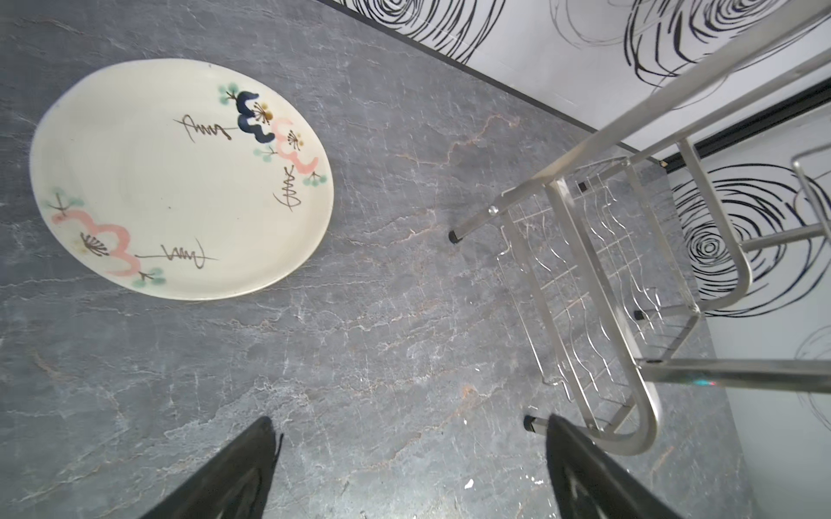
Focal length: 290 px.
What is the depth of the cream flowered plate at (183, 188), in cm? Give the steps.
Actual size: about 19.5 cm
Opposite edges: (181, 59), (181, 299)
Size in pixels = 299 - 59 = 240 px
Distance = focal length * actual size / size in pixels = 290 * 19.5 / 240 = 23.6 cm
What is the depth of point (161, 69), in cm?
24.3
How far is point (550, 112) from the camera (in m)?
0.563
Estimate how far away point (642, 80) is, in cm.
53.2
